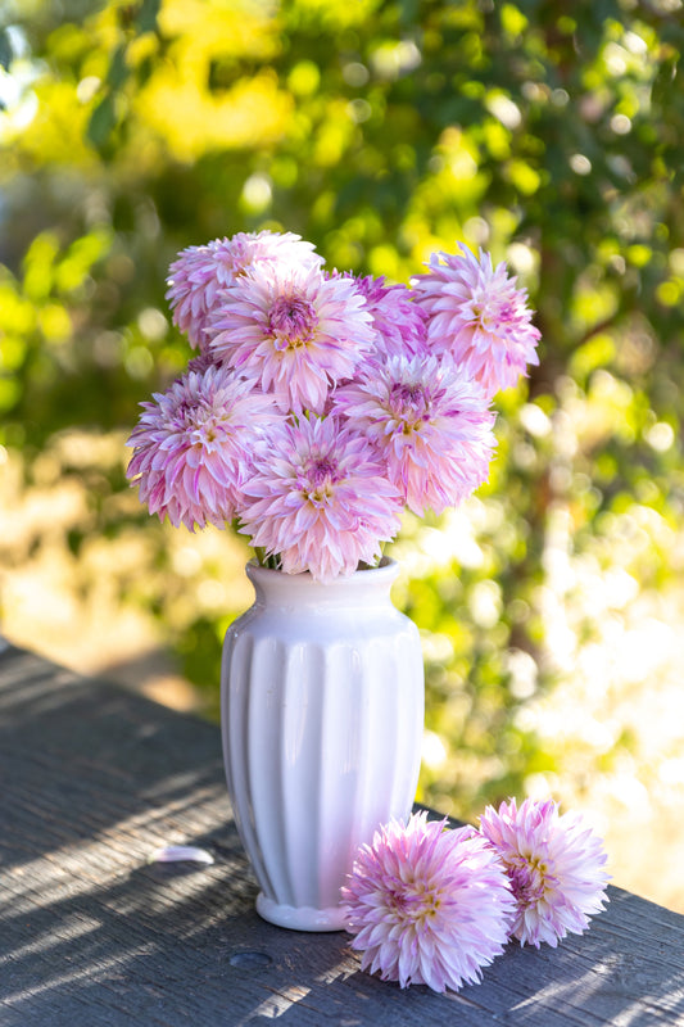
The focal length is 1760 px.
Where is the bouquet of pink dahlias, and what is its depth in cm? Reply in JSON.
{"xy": [327, 397], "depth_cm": 97.3}
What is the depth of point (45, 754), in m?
1.305
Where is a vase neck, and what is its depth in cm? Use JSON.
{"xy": [322, 591], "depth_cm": 97.9}
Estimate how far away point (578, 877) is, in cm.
97.9
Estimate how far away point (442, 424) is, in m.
0.924
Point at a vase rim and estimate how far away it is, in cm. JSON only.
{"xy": [342, 579], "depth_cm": 97.3}
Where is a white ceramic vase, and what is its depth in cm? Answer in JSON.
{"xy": [318, 731], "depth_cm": 97.2}
